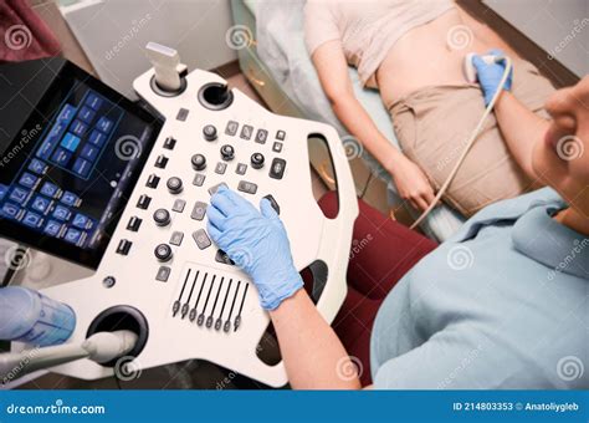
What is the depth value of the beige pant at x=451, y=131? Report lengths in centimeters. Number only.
103
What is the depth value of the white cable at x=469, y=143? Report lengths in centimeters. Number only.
101
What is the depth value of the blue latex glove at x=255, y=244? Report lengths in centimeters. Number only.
75
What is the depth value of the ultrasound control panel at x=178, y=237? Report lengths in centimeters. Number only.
76
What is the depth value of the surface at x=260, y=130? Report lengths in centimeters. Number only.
86
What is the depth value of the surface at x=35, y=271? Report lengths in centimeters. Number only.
83
